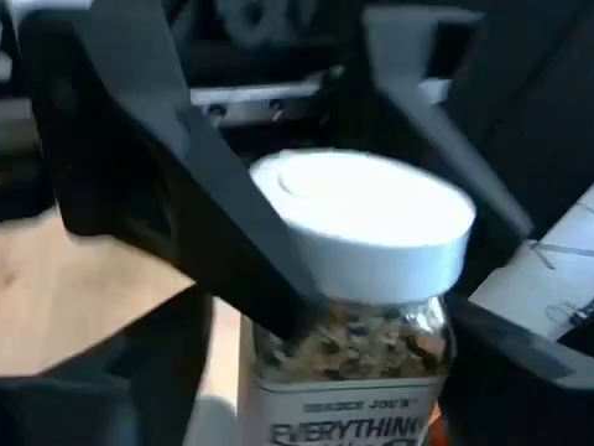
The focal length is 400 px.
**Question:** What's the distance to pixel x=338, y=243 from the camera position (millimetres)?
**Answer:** 69 mm

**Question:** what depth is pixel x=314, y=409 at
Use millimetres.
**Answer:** 81 mm

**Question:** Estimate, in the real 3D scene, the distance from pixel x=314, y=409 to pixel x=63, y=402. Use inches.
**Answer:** 2.1 in

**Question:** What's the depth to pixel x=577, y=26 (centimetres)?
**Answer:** 116.8 cm

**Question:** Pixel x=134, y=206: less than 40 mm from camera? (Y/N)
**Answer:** N

